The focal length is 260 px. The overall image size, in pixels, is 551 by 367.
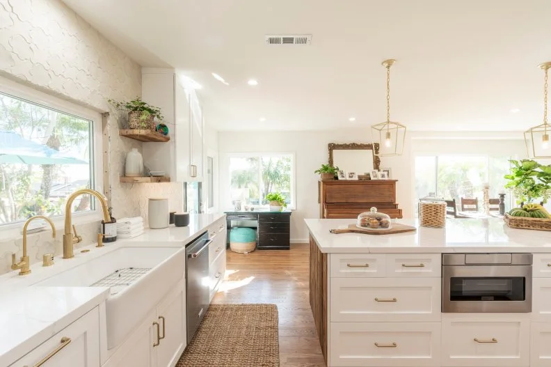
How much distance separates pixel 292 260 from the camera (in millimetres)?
4258

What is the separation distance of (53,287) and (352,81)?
3015 mm

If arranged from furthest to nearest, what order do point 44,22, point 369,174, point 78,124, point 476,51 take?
point 369,174
point 476,51
point 78,124
point 44,22

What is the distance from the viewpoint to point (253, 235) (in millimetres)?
4820

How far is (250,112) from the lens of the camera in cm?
410

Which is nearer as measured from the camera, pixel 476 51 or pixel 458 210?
pixel 476 51

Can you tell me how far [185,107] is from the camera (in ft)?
9.06

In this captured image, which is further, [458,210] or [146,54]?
[458,210]

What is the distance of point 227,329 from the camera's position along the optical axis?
2.29 m

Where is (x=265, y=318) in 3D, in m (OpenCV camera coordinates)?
(-0.10, 1.30, 2.46)

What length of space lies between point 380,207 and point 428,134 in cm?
224

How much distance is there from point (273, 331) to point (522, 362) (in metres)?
1.73

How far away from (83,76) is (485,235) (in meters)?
3.15

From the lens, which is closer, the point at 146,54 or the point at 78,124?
the point at 78,124

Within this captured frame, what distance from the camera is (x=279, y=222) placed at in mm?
5000

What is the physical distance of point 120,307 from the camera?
42.3 inches

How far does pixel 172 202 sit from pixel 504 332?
3068 mm

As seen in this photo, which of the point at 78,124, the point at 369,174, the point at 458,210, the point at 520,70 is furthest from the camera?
the point at 458,210

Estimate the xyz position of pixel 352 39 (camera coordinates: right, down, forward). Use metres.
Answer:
(0.61, -1.15, 2.04)

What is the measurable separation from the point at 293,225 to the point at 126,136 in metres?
3.89

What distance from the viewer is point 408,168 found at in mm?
5523

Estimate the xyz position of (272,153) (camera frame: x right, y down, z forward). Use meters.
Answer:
(-0.07, -0.64, 5.50)

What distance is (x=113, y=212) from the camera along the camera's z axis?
6.88 feet
